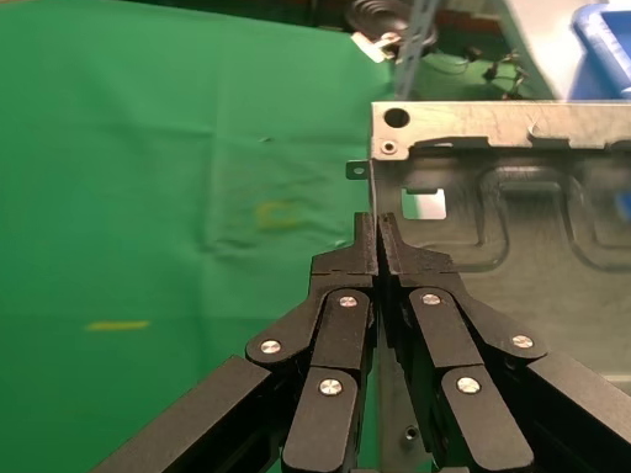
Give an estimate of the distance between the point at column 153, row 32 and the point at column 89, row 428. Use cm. 58.5 centimetres
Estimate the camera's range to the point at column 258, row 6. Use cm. 255.0 centimetres
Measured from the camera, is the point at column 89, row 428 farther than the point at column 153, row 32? no
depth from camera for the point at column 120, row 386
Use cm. 46.8 centimetres
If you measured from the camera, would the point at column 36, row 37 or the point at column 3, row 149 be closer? the point at column 3, row 149
